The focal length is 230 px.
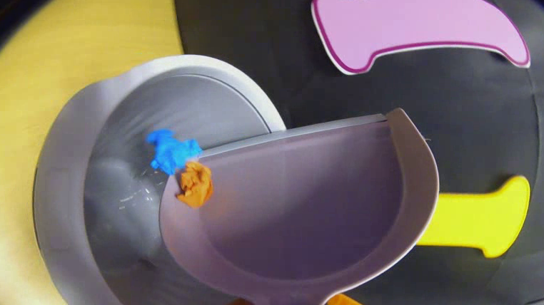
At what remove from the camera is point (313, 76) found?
0.326 meters

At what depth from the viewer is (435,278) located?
0.964 feet

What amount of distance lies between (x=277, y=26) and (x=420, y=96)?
0.829 feet

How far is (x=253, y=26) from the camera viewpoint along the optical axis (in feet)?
1.169

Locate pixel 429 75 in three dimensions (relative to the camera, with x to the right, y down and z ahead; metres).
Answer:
(0.202, -0.130, 0.237)

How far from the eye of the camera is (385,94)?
278 mm

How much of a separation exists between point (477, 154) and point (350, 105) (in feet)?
0.675

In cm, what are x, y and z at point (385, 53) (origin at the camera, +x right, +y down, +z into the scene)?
(14.6, -16.2, 25.7)

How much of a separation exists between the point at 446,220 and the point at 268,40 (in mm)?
438

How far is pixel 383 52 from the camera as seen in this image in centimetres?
25.8

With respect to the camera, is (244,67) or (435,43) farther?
(244,67)

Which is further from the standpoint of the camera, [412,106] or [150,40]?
[150,40]

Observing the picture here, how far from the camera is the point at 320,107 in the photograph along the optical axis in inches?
13.16

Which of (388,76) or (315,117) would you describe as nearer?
(388,76)

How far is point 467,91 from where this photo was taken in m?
0.213

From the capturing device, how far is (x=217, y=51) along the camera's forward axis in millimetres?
428

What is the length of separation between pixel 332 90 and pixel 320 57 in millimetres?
61
